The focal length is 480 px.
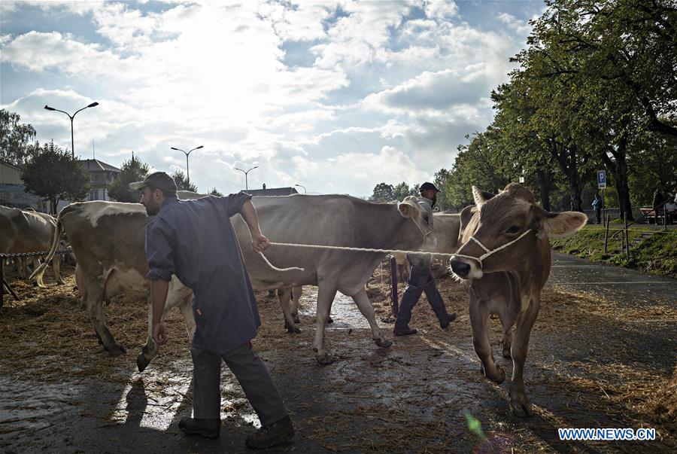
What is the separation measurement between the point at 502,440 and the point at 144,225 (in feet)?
17.9

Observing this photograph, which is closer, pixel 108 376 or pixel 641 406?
pixel 641 406

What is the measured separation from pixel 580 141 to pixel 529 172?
17.6 meters

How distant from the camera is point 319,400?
4.83 metres

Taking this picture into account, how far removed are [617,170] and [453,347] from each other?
102 feet

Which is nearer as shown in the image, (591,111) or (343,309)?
(343,309)

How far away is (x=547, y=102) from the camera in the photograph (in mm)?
21812

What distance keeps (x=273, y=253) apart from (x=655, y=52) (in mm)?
17218

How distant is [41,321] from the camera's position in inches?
340

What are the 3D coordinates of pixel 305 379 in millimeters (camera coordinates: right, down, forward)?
(-386, 1753, 5504)

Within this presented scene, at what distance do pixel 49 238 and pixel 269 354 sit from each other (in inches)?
461

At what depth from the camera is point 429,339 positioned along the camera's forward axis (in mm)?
7129

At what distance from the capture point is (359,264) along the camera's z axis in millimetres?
6891

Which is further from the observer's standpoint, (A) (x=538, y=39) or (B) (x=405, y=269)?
(A) (x=538, y=39)

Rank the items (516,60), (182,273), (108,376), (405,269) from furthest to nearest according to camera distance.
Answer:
(516,60), (405,269), (108,376), (182,273)

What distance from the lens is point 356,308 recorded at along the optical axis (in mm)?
10156

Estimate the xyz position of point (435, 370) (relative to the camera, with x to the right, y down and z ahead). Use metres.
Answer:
(1.16, 1.70, 5.68)

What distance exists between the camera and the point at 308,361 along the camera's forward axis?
620 centimetres

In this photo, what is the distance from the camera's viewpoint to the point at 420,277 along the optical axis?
751 cm

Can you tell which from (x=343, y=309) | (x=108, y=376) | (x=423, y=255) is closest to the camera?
(x=108, y=376)

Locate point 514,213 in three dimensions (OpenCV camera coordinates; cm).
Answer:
(165, -13, 448)

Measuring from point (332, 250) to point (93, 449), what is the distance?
363cm

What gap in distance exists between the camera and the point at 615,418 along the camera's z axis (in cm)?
418
